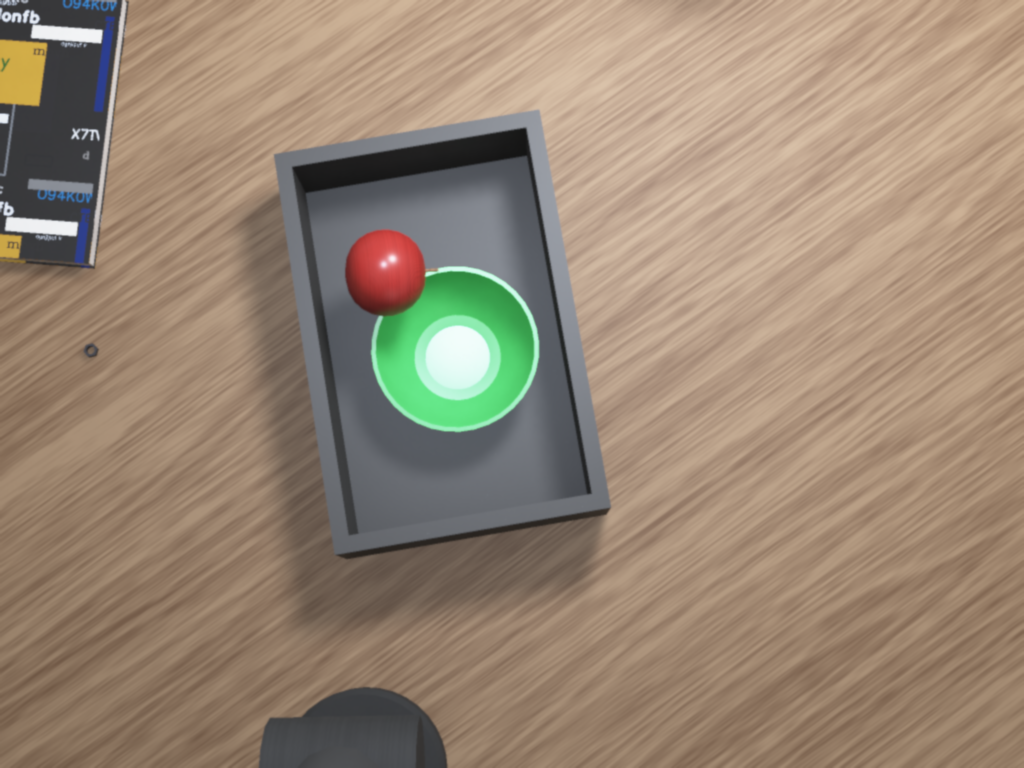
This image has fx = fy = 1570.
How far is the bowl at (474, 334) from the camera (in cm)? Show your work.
Actual span ~ 12.3 cm
Opposite edges: (397, 407), (517, 295)
Span in the image = sqrt((517 - 397)**2 + (407 - 295)**2) = 164 px
Distance = focal length * actual span / span in the image = 1570 * 12.3 / 164 = 117.8 cm
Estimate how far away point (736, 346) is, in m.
1.213
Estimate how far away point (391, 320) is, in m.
1.186
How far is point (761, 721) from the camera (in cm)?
117.0
